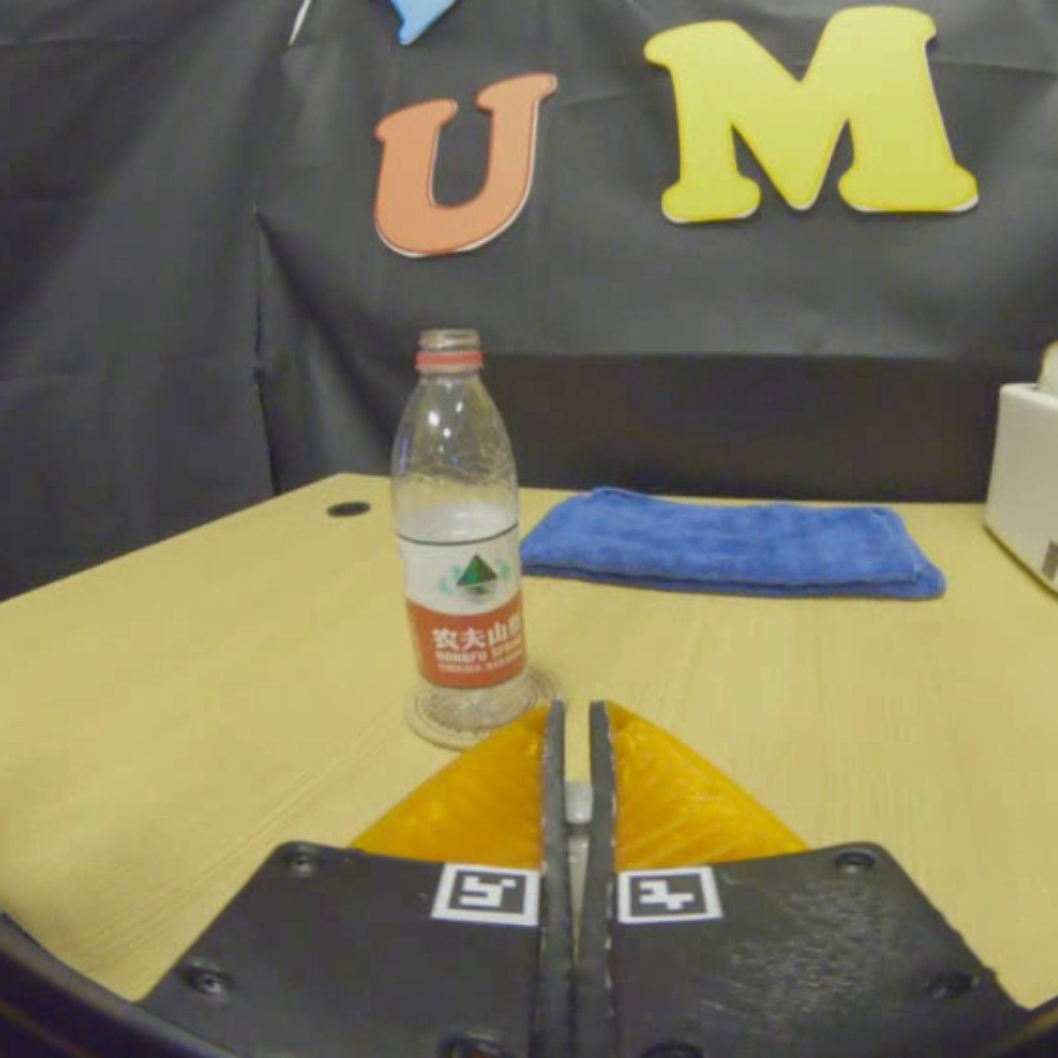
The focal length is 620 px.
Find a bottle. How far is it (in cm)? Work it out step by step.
Position in the image: (451, 461)
Edges: (399, 541), (517, 530)
Size in the image = sqrt((517 - 399)^2 + (541 - 530)^2) = 119 px
True size ≈ 5.6 cm
Distance from the camera = focal length * true size / size in the image = 620 * 5.6 / 119 = 29.2 cm
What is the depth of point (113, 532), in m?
0.84
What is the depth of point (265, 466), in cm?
95.7
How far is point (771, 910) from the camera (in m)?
0.06
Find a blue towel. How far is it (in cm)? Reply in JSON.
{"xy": [619, 536], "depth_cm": 54.0}
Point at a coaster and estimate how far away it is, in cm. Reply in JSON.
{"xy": [425, 724], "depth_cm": 32.0}
